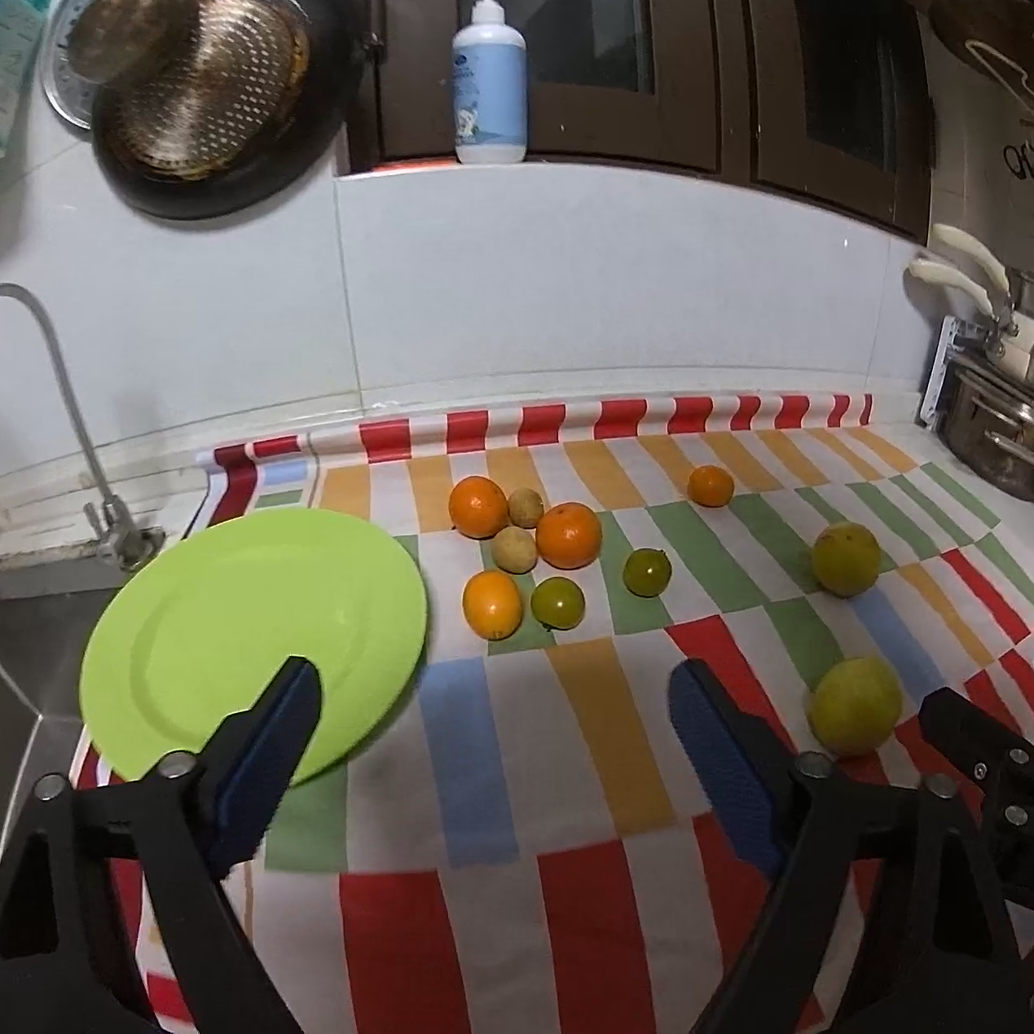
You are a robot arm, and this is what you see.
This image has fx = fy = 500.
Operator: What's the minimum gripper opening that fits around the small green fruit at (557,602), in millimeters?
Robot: Approximately 30 mm.
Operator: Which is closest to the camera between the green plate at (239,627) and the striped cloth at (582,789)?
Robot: The striped cloth, I think.
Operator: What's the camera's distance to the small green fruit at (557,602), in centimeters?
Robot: Around 26.4 cm.
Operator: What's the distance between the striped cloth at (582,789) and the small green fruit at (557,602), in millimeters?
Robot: Approximately 102 mm.
